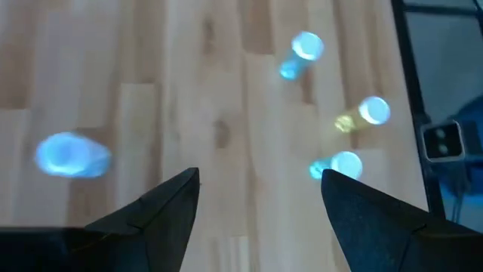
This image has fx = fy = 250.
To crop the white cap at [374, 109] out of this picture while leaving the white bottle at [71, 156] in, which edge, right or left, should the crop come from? Right.
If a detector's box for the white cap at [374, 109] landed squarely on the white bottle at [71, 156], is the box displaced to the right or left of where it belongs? Left.
